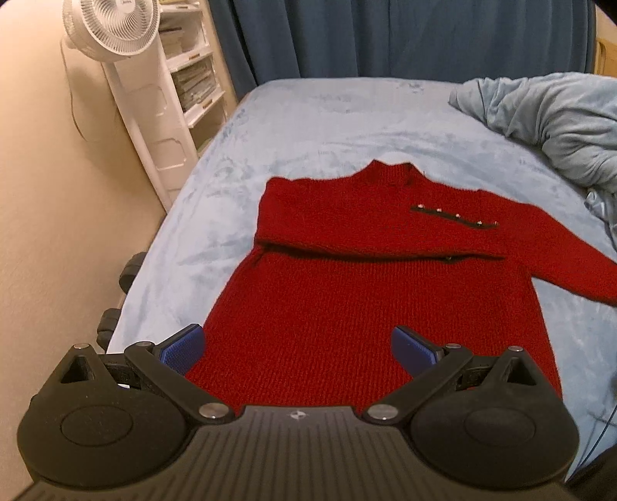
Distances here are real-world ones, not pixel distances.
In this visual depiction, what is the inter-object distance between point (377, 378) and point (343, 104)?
3.039ft

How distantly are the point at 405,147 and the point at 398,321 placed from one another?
19.80 inches

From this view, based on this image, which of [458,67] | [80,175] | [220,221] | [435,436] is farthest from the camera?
[458,67]

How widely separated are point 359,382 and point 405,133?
681 mm

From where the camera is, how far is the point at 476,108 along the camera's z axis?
0.777 m

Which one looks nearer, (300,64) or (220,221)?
(220,221)

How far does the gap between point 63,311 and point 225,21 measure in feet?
4.420

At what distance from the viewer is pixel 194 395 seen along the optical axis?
0.066 meters

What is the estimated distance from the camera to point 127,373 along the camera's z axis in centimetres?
8.0

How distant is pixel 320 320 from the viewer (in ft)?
1.182

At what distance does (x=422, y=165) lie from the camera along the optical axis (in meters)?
0.595

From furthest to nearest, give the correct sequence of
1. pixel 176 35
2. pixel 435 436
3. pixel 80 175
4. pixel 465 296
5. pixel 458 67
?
pixel 458 67
pixel 176 35
pixel 80 175
pixel 465 296
pixel 435 436

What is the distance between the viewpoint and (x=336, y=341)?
338 millimetres

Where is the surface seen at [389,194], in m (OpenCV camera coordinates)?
(0.163, -0.115, 0.498)

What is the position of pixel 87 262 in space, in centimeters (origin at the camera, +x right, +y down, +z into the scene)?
(-69.7, 1.5, 75.7)

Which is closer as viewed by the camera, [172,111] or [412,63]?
[172,111]

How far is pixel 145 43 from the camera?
553 mm

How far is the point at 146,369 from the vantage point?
75 millimetres

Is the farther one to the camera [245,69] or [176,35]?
[245,69]

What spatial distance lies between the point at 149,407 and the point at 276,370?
0.278m

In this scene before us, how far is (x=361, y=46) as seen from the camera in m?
1.064

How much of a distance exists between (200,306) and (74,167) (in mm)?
731

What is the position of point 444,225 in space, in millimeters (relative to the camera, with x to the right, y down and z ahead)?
(235, -54, 425)
